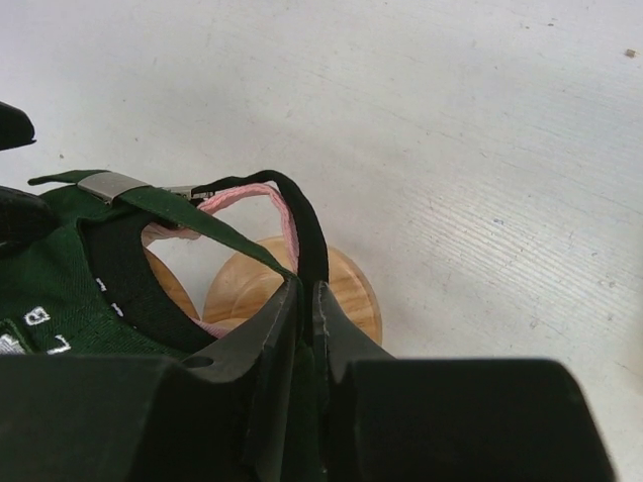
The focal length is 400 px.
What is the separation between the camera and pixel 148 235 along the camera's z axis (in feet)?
0.486

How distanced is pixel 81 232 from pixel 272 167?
232 mm

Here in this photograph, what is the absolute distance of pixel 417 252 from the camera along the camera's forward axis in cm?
30.6

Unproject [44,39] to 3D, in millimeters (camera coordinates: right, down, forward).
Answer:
(-321, -234, 459)

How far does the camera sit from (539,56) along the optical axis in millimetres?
286

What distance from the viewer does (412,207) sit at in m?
0.309

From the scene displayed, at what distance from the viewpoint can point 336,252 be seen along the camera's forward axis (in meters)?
0.323

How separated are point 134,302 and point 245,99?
0.935 ft

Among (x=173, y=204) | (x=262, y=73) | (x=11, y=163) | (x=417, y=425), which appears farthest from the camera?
(x=11, y=163)

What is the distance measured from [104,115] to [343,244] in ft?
0.983

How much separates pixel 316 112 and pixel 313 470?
276 millimetres

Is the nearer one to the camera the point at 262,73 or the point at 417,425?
the point at 417,425

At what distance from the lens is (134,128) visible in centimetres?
40.6

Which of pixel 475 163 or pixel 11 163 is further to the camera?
pixel 11 163

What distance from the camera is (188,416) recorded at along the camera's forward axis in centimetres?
4.4

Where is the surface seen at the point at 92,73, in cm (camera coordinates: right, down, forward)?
(-25.0, -18.3, 43.1)

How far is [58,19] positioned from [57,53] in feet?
0.128

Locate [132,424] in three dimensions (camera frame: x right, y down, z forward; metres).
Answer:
(-0.015, 0.015, 0.032)

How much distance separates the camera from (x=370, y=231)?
0.319 m

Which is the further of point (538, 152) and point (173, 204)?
point (538, 152)

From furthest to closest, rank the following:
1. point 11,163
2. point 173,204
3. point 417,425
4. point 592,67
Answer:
point 11,163 → point 592,67 → point 173,204 → point 417,425

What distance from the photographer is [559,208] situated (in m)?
0.276

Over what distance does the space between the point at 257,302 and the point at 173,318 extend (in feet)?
0.640
